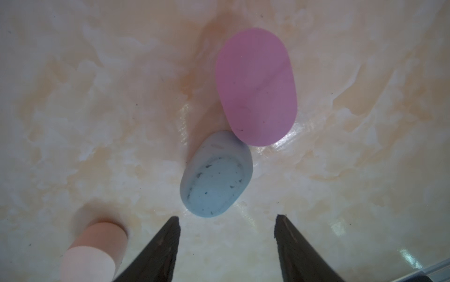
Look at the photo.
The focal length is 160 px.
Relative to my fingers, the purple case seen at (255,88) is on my right.
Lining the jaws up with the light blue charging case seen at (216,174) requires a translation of 0.6 centimeters left and 2.5 centimeters up.
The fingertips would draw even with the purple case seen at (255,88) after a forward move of 2.4 centimeters.
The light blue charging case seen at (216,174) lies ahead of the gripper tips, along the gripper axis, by 1.4 centimeters.
